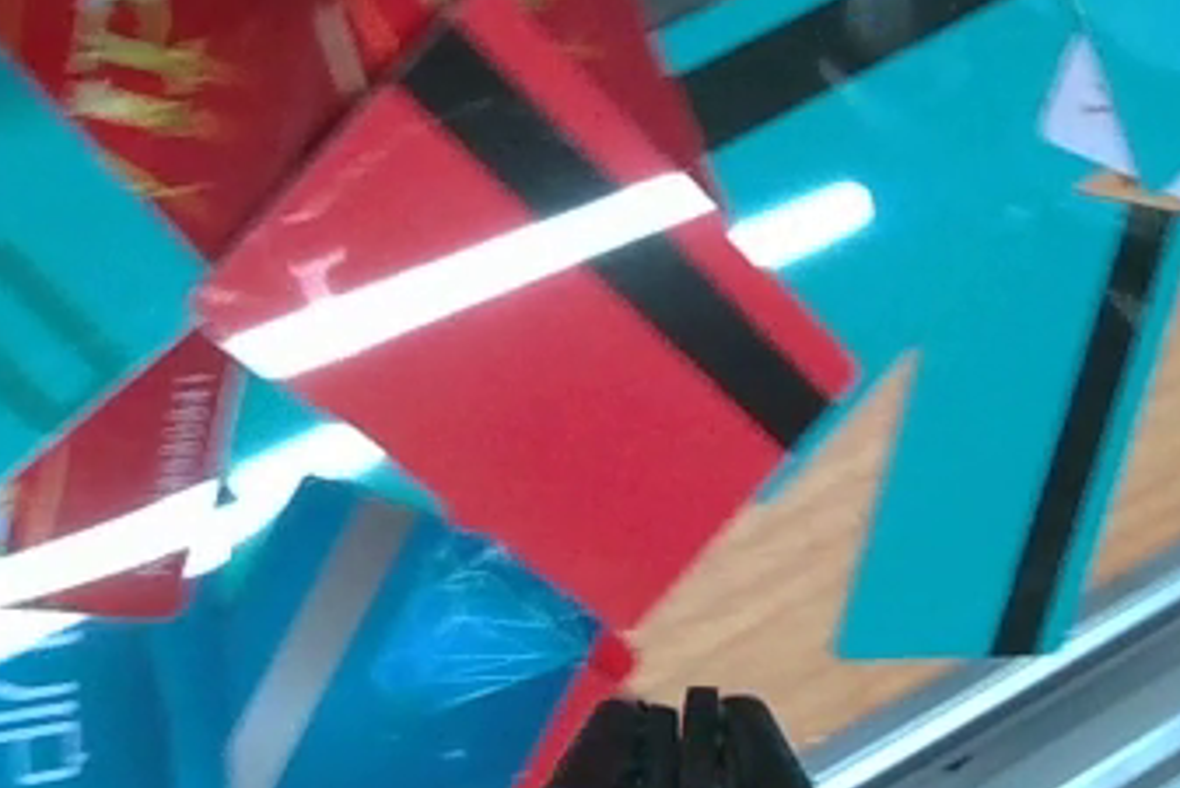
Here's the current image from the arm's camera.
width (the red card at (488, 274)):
5.4 centimeters
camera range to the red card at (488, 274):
17.8 centimeters
